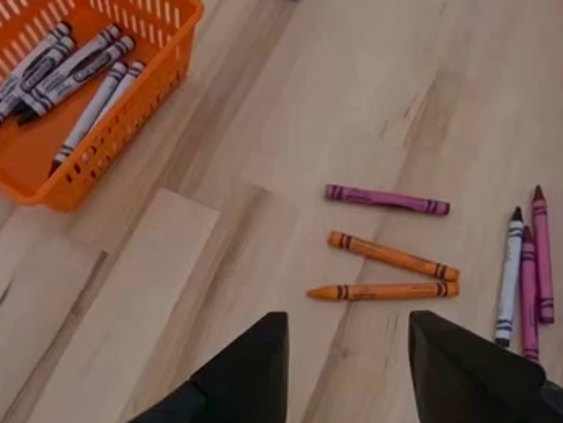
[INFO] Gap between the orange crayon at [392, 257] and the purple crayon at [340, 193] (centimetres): 2
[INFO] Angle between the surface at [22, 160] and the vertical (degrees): 88
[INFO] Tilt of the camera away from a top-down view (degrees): 21
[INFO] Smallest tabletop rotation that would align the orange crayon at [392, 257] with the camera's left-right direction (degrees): 18
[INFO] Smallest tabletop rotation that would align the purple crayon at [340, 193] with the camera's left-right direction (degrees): 8
